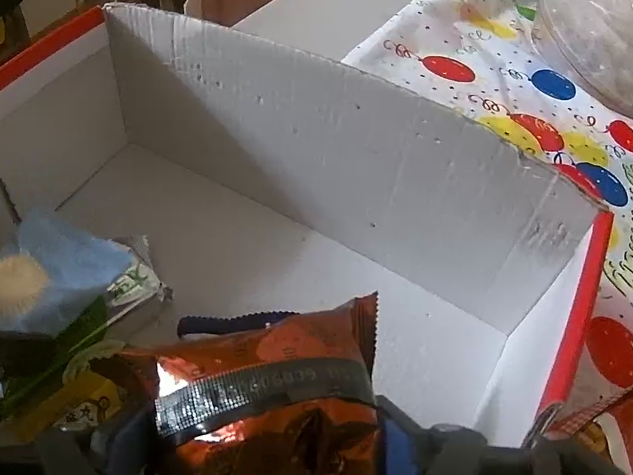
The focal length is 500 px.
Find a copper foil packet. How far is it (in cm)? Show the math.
Pixel: (263, 414)
Opposite edges: (163, 450), (375, 404)
Apparent size = sqrt((375 - 163)^2 + (450 - 404)^2) = 217 px
Actual size: about 5.0 cm
Depth = focal length * actual size / apparent size = 500 * 5.0 / 217 = 11.5 cm
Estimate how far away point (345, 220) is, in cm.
24.7
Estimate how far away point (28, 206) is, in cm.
25.5
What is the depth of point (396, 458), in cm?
10.0
